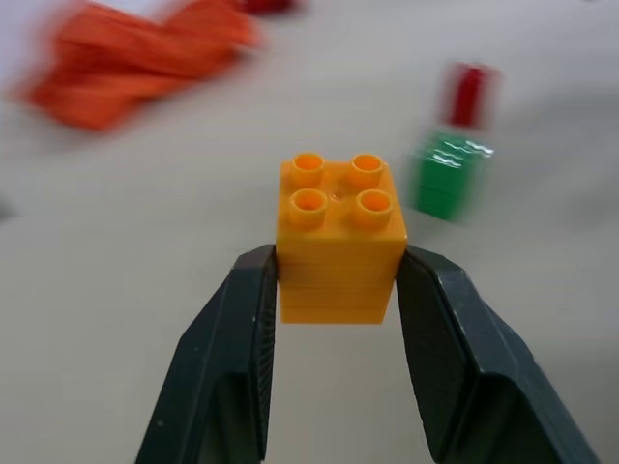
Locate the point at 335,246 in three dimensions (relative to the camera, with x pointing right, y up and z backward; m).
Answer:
(0.006, -0.003, -0.094)

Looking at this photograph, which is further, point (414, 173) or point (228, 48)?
point (228, 48)

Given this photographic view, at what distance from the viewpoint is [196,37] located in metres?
0.424

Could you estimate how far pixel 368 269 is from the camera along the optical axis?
99 mm

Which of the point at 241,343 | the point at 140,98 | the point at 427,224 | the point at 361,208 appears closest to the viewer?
the point at 241,343

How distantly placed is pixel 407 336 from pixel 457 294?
24 millimetres

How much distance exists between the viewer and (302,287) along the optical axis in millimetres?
104

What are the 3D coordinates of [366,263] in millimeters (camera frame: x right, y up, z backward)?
(14, -8, -97)

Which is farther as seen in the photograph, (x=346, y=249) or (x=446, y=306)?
(x=346, y=249)

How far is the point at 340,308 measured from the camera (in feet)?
0.357

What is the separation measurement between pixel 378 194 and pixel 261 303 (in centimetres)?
4.3

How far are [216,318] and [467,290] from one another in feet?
0.152

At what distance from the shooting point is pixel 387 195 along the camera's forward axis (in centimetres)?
9.5

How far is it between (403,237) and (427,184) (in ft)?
0.484

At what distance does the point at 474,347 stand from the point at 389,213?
39 millimetres

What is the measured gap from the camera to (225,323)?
0.218 ft

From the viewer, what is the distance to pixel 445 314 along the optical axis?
0.067m

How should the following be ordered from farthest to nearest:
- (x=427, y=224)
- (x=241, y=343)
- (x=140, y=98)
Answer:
(x=140, y=98)
(x=427, y=224)
(x=241, y=343)

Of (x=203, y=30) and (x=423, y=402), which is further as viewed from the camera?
(x=203, y=30)

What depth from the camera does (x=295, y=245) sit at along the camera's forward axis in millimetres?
94

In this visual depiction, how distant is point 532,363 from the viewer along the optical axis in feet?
0.202

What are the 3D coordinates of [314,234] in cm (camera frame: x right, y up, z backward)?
(0.1, 0.0, -9.3)

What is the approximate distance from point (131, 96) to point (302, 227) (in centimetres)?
37.4
